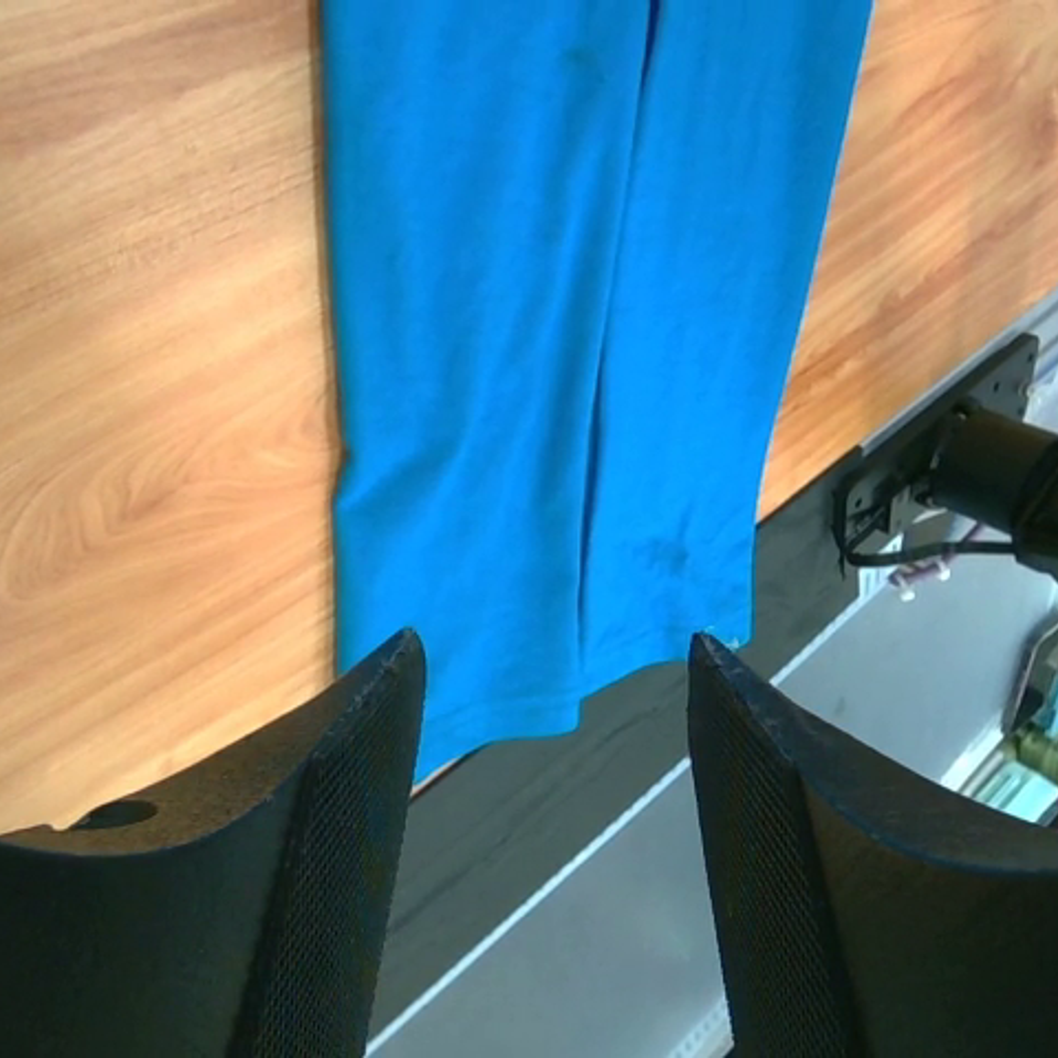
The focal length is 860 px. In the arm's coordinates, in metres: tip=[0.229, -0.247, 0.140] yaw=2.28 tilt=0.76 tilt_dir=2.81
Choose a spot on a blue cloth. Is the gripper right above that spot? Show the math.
Blue cloth: at (580, 186)
Where the gripper would land: (254, 426)
Offset right in the image ≈ 0.113 m
Offset up in the image ≈ 0.055 m
Image right, in the arm's axes = (cos(yaw), sin(yaw)) = (cos(2.28), sin(2.28)) = (-0.651, 0.759)
Image up, in the arm's axes = (-sin(yaw), cos(yaw)) = (-0.759, -0.651)
Move = offset right × image right + offset up × image up = 0.113 × (-0.651, 0.759) + 0.055 × (-0.759, -0.651) = (-0.115, 0.050) m
Target = tip + move = (0.229, -0.247) + (-0.115, 0.050) = (0.114, -0.197) m
Length of the move = √((-0.115)² + 0.050²) = 0.125 m
Lined up (within 0.02 m)? 0.125 ≥ 0.02, so no
